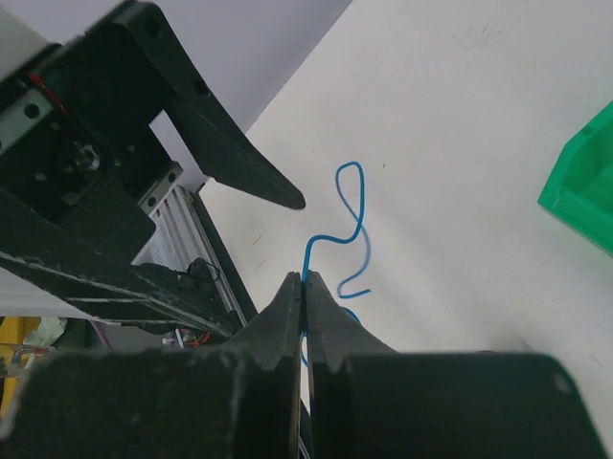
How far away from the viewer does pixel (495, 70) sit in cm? Approximately 43.2 centimetres.
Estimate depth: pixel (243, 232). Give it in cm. Approximately 61.4 centimetres.
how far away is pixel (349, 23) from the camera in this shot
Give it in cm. Approximately 61.6 centimetres.
